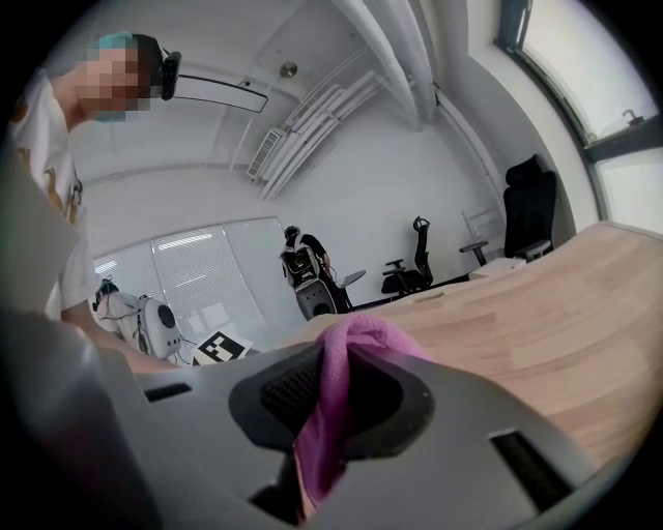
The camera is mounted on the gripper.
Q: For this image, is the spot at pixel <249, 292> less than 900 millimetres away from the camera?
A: No.
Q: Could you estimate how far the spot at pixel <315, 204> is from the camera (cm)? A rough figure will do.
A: 259 centimetres.
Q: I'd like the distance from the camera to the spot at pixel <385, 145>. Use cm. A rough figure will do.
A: 170 centimetres.
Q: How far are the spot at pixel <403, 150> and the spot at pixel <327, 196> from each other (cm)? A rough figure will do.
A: 130 centimetres.
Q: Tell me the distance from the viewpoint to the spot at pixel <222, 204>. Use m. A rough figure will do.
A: 2.14 metres.
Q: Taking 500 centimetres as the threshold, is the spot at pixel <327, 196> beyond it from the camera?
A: No.
